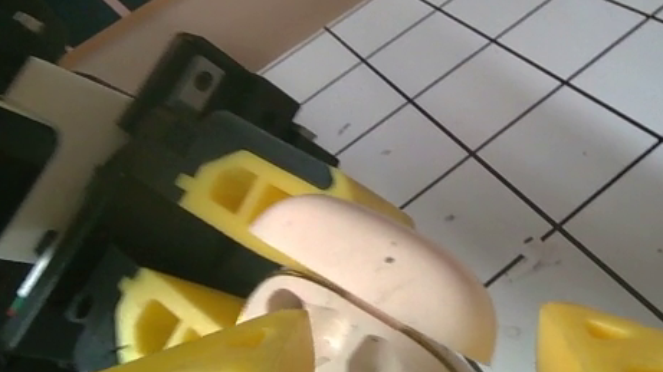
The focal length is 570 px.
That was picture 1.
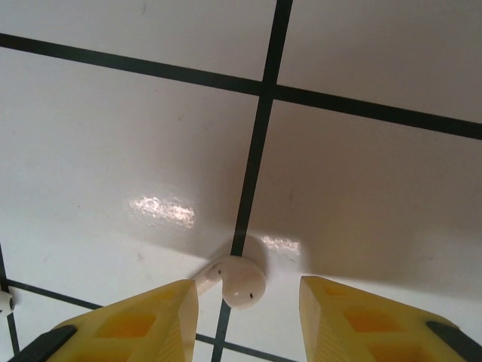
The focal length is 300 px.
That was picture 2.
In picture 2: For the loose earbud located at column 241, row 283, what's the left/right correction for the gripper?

0.002 m left.

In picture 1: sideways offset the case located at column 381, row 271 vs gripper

0.007 m left.

